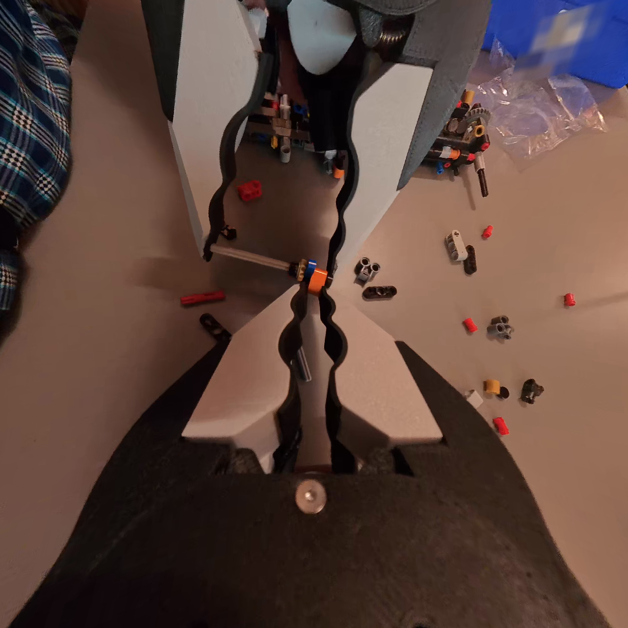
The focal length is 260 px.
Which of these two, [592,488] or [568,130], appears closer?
[592,488]

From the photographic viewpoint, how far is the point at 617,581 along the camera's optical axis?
0.521 feet

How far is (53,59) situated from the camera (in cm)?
16.3

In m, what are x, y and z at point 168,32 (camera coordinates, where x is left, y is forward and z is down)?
(0.045, 0.082, -0.088)

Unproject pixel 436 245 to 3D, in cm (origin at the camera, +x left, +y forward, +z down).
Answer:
(-9.5, 20.3, -5.3)

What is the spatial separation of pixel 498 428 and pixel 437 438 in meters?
0.143

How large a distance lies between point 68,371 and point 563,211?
0.392 metres

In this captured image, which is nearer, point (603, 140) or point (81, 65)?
point (81, 65)

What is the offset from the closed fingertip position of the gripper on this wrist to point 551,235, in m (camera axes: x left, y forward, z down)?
(-0.208, 0.079, -0.054)

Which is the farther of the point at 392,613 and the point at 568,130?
the point at 568,130

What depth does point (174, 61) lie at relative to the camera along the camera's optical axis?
0.086m

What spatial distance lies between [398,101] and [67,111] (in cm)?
20.3

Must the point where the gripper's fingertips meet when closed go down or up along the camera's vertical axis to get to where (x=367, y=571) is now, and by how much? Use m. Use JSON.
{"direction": "down", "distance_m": 0.055}

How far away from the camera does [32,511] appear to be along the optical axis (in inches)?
4.55

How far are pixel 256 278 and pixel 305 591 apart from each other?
0.484 feet

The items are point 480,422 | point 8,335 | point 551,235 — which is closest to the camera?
point 480,422

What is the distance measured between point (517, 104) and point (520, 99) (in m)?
0.012

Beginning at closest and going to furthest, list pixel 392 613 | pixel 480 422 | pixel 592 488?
pixel 392 613, pixel 480 422, pixel 592 488

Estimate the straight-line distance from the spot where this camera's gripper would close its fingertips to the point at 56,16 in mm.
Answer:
369

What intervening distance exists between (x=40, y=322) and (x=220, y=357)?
0.122 m

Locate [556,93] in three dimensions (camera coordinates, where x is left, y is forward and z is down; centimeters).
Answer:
(-25.1, 27.3, -22.9)

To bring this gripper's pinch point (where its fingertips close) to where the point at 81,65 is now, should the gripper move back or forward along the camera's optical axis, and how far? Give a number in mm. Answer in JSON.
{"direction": "forward", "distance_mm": 30}

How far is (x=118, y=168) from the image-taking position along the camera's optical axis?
168 millimetres

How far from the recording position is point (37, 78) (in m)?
0.144

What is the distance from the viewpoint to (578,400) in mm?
190

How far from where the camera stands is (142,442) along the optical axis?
0.062m

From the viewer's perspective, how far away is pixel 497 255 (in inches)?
8.39
